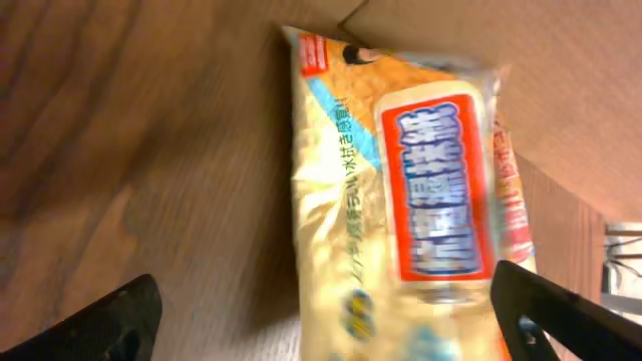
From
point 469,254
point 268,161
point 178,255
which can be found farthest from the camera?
point 268,161

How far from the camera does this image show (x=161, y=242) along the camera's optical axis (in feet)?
0.531

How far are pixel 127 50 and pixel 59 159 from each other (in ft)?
0.208

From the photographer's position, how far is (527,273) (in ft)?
0.271

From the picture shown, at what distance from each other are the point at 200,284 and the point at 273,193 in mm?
63

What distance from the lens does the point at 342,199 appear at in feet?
0.529

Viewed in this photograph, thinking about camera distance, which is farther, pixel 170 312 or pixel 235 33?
pixel 235 33

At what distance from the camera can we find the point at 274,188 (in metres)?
0.194

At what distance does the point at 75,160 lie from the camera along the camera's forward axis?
149 millimetres

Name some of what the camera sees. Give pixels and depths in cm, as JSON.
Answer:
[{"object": "yellow plastic packet", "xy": [421, 202], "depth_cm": 14.9}]

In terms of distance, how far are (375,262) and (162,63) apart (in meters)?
0.150

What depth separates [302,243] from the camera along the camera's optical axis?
160mm

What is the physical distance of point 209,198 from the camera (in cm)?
17.6

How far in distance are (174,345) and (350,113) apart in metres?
0.145

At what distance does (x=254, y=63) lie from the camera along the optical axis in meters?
0.198

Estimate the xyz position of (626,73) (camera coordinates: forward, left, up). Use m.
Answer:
(0.188, -0.180, 0.062)

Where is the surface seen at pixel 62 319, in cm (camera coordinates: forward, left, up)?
(14.0, 11.1, -6.1)

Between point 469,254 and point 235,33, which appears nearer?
point 469,254
